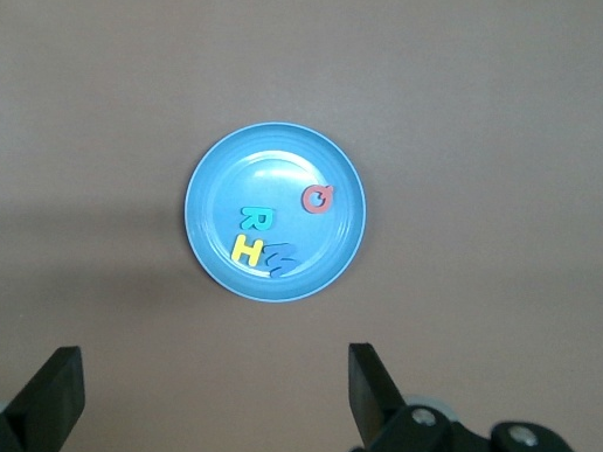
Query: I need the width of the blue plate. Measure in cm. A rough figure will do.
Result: 20 cm
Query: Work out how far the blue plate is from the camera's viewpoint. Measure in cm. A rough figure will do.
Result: 51 cm
